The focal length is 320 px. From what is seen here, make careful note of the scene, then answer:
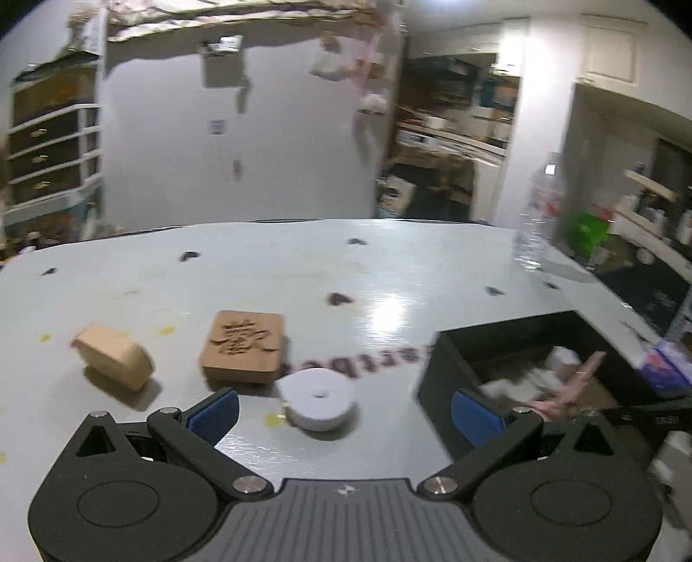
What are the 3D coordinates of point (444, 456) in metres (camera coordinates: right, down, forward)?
(0.074, 0.104, 0.215)

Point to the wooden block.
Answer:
[243,346]

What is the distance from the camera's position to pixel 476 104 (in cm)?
239.0

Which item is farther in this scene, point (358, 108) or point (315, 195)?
point (315, 195)

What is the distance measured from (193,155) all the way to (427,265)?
996 millimetres

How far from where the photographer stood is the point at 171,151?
949 mm

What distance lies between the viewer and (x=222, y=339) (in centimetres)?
26.0

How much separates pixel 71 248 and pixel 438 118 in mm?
3003

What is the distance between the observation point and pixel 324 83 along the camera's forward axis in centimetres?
96.7

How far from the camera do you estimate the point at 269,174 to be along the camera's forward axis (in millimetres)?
1127

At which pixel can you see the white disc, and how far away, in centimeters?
(319,399), 22.9 centimeters

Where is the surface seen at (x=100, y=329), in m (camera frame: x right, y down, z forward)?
(-0.205, 0.012, 0.215)

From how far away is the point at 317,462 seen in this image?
7.98 inches

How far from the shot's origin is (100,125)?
767 mm

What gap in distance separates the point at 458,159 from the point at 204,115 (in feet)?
3.386

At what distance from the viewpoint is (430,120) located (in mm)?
2504

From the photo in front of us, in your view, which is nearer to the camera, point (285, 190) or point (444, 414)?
point (444, 414)

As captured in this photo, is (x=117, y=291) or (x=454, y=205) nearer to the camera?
(x=117, y=291)

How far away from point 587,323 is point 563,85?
6.103ft
